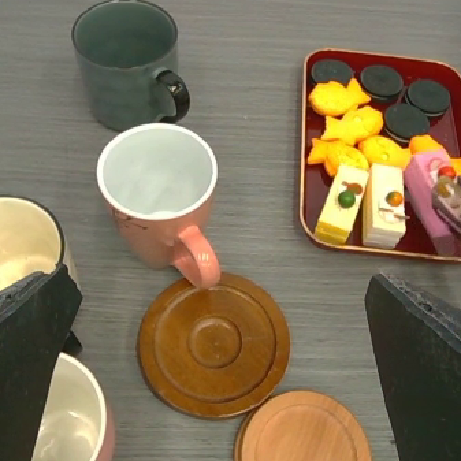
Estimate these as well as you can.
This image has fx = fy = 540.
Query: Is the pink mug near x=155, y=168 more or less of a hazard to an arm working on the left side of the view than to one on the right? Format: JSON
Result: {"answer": "more"}
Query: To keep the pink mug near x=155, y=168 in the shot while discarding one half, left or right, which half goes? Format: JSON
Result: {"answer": "right"}
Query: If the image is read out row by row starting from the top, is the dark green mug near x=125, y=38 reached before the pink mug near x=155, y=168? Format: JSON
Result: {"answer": "yes"}
